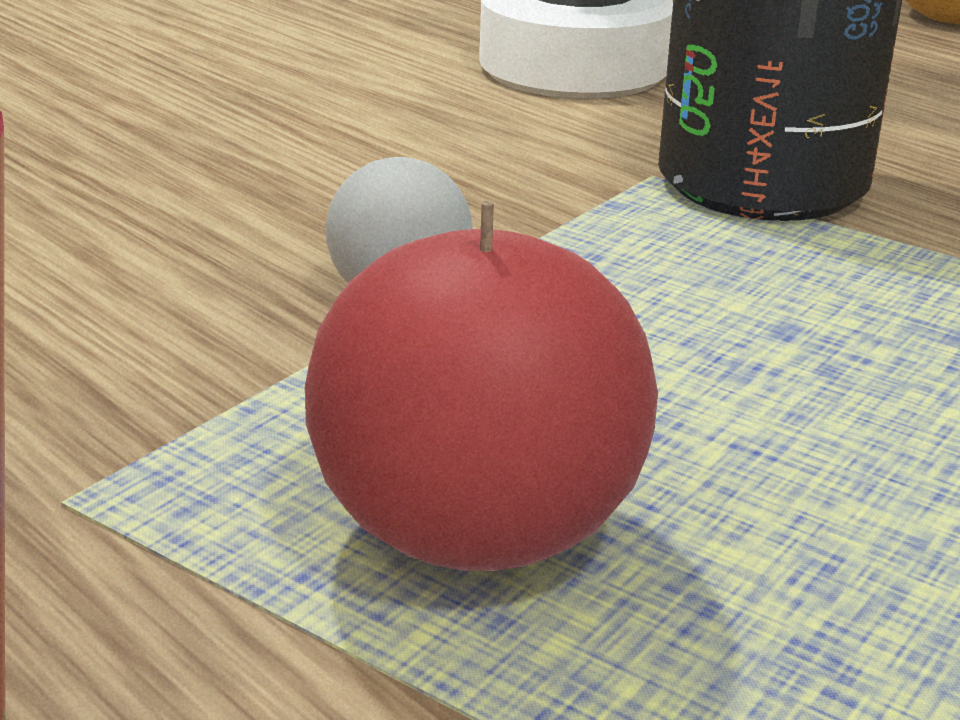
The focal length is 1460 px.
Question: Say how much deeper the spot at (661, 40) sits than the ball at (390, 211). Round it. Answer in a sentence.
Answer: The camera's distance to the spot at (661, 40) is greater than its distance to the ball at (390, 211) by 0.21 m.

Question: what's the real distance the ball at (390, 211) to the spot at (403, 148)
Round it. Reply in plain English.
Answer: Straight-line distance, the ball at (390, 211) to the spot at (403, 148): 0.15 m.

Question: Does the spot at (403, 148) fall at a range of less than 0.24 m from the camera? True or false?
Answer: false

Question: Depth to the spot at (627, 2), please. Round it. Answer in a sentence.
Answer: The scene depth at the spot at (627, 2) is 0.62 m.

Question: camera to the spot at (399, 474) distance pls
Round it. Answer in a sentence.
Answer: By my estimate, the spot at (399, 474) is 0.28 m from the camera.

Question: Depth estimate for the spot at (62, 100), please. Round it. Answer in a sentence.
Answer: In this image, the depth of the spot at (62, 100) is roughly 0.59 m.

